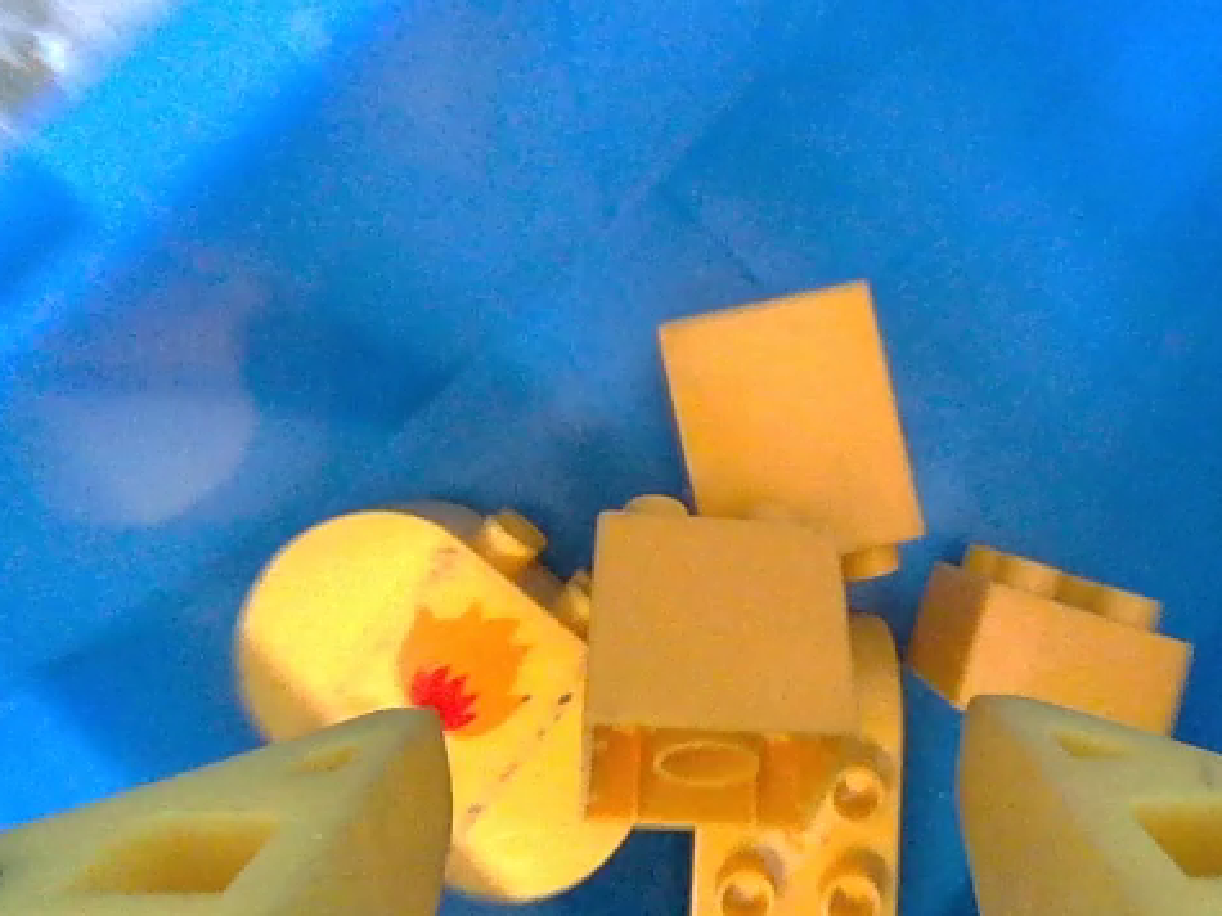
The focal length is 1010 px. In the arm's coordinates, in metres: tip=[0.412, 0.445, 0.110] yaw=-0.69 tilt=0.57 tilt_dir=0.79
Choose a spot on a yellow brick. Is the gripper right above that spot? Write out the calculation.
Yellow brick: pixel (719, 667)
Spot straight below the gripper: (695, 707)
Gap right in the image ≈ 0.003 m
Gap up in the image ≈ 0.004 m
Image right, in the arm's axes = (cos(yaw), sin(yaw)) = (cos(-0.69), sin(-0.69)) = (0.771, -0.637)
Image up, in the arm's axes = (-sin(yaw), cos(yaw)) = (0.637, 0.771)
Move = gap right · image right + gap up · image up = 0.003 · (0.771, -0.637) + 0.004 · (0.637, 0.771) = (0.005, 0.001) m
New position = tip + move = (0.412, 0.445) + (0.005, 0.001) = (0.417, 0.446) m
Length of the move = √(0.005² + 0.001²) = 0.005 m
Lined up (within 0.02 m)? 0.005 < 0.02, so yes
